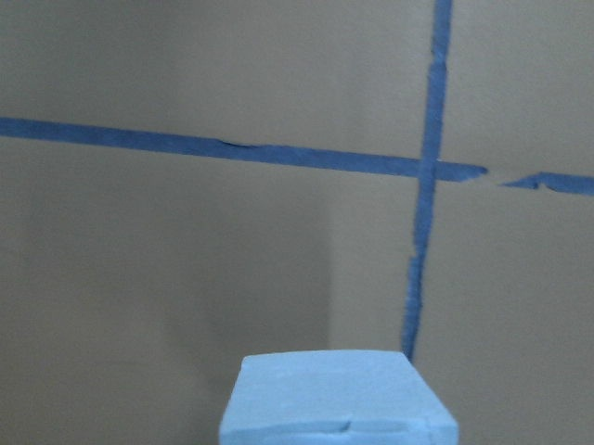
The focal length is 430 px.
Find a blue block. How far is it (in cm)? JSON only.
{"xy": [310, 398], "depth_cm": 13.4}
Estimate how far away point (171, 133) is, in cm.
22.1
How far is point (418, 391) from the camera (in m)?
0.138
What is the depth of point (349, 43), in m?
0.224
